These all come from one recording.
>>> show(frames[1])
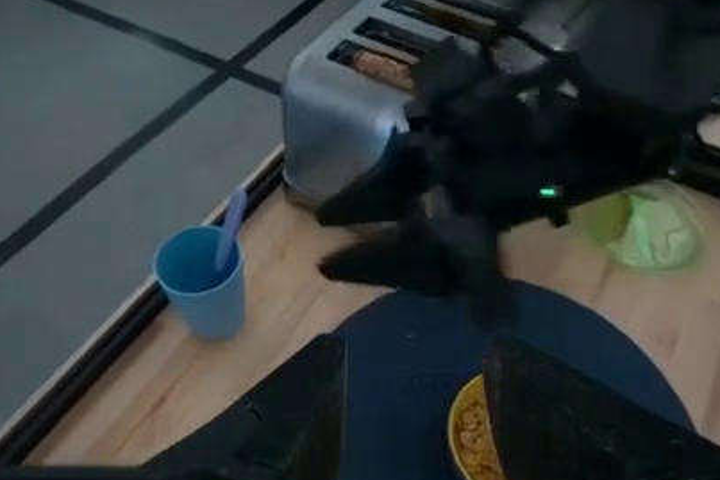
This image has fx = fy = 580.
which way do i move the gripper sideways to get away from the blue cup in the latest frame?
right
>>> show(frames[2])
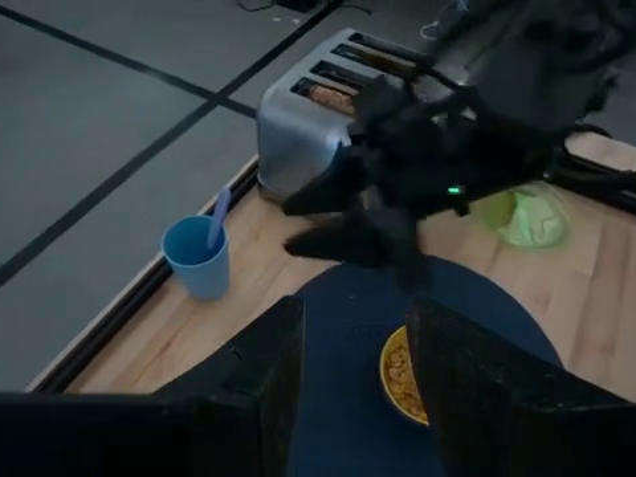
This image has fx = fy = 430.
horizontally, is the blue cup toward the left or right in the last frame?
left
